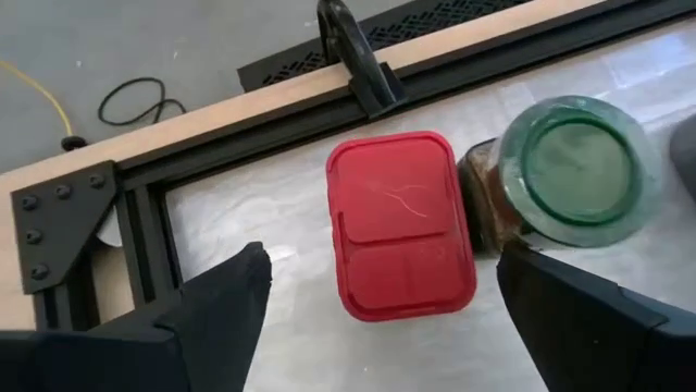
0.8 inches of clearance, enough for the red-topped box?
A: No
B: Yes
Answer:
A
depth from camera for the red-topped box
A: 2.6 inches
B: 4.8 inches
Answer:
B
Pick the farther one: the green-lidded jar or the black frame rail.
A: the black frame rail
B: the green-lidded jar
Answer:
A
